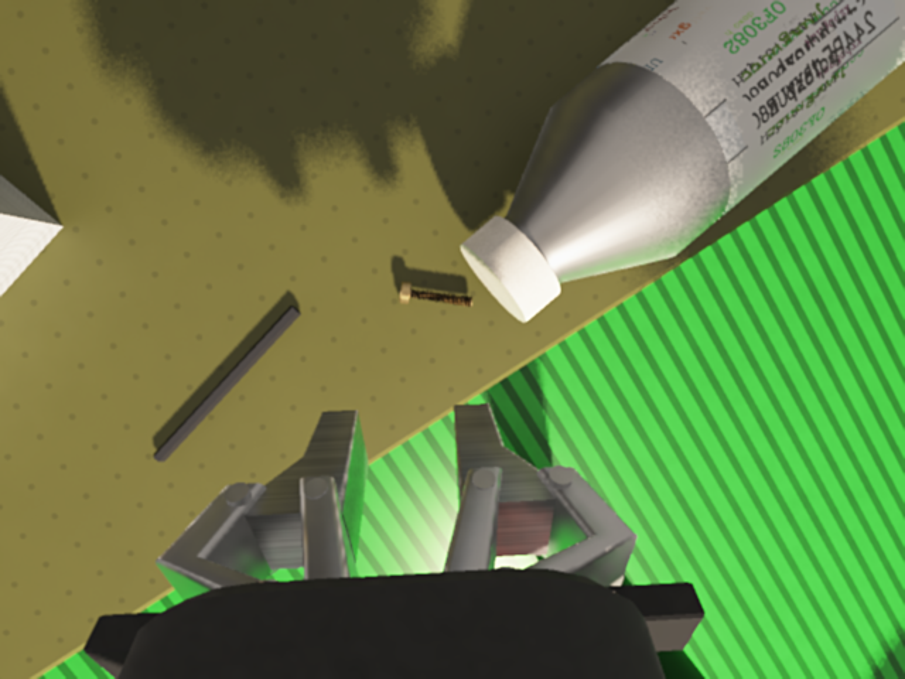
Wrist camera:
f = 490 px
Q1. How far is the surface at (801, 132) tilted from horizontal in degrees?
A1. 48°

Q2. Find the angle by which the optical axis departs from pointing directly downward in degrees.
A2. 7°

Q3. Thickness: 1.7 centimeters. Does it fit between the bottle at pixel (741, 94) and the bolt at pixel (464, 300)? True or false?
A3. false

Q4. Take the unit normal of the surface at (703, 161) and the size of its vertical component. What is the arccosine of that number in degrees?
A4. 16°

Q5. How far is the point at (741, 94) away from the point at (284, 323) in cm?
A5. 14.7 centimeters

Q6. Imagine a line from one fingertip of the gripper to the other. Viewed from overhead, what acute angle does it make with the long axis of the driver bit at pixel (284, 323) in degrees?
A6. 44°

